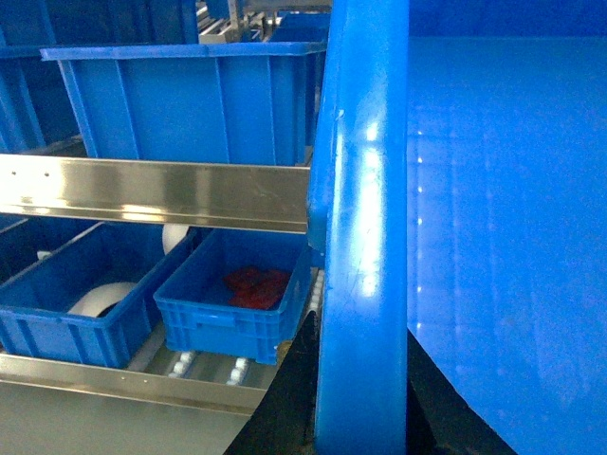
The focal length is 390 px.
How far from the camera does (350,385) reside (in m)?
0.066

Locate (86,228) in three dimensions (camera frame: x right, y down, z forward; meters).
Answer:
(-0.835, -0.028, 1.401)

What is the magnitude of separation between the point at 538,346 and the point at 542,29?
20.4 cm

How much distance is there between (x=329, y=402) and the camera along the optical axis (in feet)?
0.214

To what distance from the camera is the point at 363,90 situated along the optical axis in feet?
0.275

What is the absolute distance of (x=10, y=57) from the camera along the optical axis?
1.901 ft

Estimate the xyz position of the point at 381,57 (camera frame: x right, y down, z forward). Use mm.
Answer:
(15, -40, 86)

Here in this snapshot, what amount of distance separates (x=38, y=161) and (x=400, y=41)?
670mm

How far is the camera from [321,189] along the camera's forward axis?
0.092 m

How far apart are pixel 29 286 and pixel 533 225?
4.145ft

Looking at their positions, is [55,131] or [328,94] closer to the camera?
[328,94]

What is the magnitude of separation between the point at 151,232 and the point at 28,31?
71.8 centimetres

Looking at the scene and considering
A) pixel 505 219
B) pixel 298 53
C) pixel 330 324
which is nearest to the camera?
pixel 330 324

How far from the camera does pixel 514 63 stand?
10.43 inches

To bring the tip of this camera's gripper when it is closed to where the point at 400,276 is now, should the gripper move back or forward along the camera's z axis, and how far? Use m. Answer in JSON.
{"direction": "back", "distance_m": 0.028}

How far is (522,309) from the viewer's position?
217 millimetres

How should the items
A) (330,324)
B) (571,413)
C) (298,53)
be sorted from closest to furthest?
(330,324) < (571,413) < (298,53)

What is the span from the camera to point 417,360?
8.2 centimetres

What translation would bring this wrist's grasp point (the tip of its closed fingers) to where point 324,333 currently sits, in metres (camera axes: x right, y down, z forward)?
(-0.007, -0.005, -0.031)

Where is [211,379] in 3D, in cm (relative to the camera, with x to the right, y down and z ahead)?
(-26.1, 36.6, 97.7)

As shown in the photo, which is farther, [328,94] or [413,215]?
[413,215]

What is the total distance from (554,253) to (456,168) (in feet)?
0.249

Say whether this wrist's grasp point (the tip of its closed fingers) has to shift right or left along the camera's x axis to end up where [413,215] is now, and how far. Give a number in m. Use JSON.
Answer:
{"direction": "right", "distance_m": 0.052}

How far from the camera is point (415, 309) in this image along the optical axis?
0.728 feet

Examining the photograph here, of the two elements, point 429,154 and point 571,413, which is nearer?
point 571,413

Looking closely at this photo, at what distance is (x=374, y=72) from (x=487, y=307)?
0.176 m

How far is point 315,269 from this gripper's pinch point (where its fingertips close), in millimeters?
1159
